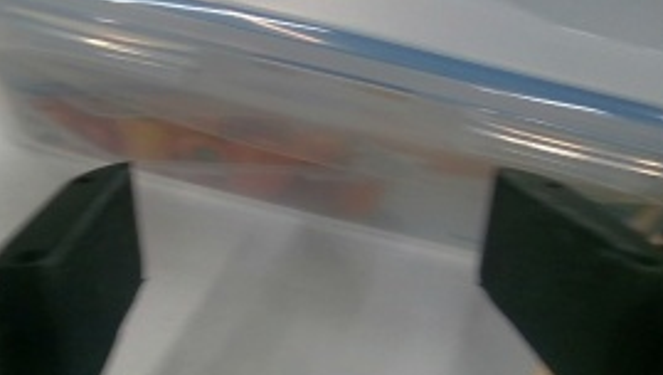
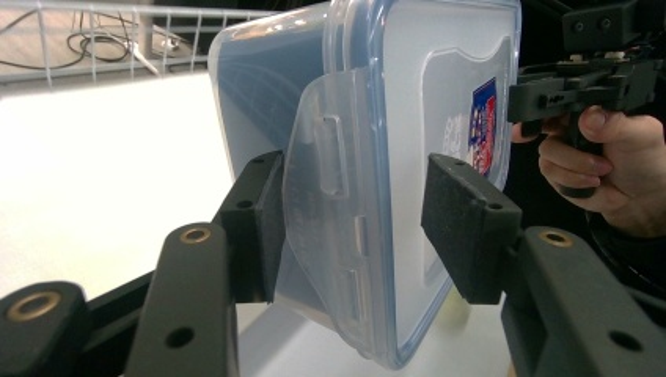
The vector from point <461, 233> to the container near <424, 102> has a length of 72 millimetres.
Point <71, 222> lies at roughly 358 millimetres from the camera.
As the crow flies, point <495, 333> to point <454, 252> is 484 millimetres.
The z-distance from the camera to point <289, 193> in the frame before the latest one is 153 millimetres.
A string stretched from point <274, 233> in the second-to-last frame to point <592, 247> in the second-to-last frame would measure 89 millimetres.
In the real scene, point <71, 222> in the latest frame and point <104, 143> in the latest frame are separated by 141 millimetres, point to point.
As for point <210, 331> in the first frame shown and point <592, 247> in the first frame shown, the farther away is point <210, 331> in the first frame shown.
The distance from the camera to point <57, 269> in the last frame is 316 millimetres.
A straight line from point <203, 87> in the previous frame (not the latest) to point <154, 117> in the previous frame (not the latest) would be 25 millimetres long.
